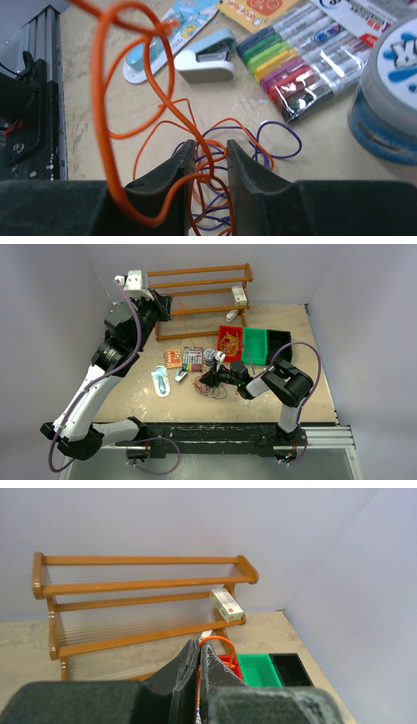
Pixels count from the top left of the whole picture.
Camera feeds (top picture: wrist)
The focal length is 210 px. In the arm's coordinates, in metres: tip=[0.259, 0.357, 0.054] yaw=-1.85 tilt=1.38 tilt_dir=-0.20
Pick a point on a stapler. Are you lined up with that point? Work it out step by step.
Stapler: pixel (206, 56)
Spot straight below the gripper: (231, 160)
Gap right in the image ≈ -0.013 m
Gap up in the image ≈ 0.103 m
Image right, in the arm's axes = (cos(yaw), sin(yaw)) = (cos(-1.85), sin(-1.85)) = (-0.276, -0.961)
Image up, in the arm's axes = (-sin(yaw), cos(yaw)) = (0.961, -0.276)
Move = gap right × image right + gap up × image up = -0.013 × (-0.276, -0.961) + 0.103 × (0.961, -0.276) = (0.103, -0.016) m
Target = tip + move = (0.259, 0.357) + (0.103, -0.016) = (0.362, 0.341) m
Length of the move = √(0.103² + (-0.016)²) = 0.104 m
Lined up (within 0.02 m)? 0.104 ≥ 0.02, so no
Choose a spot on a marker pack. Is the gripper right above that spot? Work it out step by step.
Marker pack: pixel (296, 63)
Spot straight below the gripper: (231, 160)
Gap right in the image ≈ 0.067 m
Gap up in the image ≈ 0.073 m
Image right, in the arm's axes = (cos(yaw), sin(yaw)) = (cos(-1.85), sin(-1.85)) = (-0.276, -0.961)
Image up, in the arm's axes = (-sin(yaw), cos(yaw)) = (0.961, -0.276)
Move = gap right × image right + gap up × image up = 0.067 × (-0.276, -0.961) + 0.073 × (0.961, -0.276) = (0.052, -0.085) m
Target = tip + move = (0.259, 0.357) + (0.052, -0.085) = (0.311, 0.272) m
Length of the move = √(0.052² + (-0.085)²) = 0.100 m
Lined up (within 0.02 m)? 0.100 ≥ 0.02, so no
